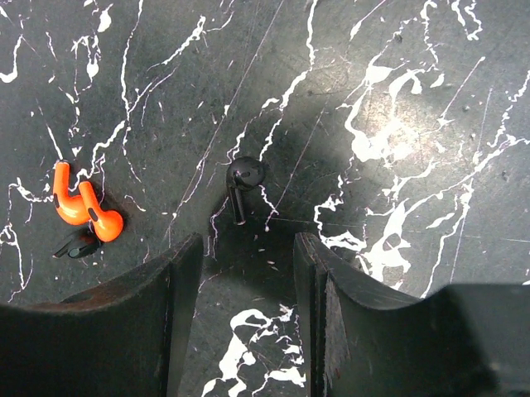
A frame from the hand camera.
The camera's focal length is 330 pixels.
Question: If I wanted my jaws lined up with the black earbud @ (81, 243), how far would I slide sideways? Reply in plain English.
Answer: Approximately 8.6 cm to the left.

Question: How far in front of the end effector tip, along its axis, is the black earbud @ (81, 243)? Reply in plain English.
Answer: About 0.8 cm along the axis.

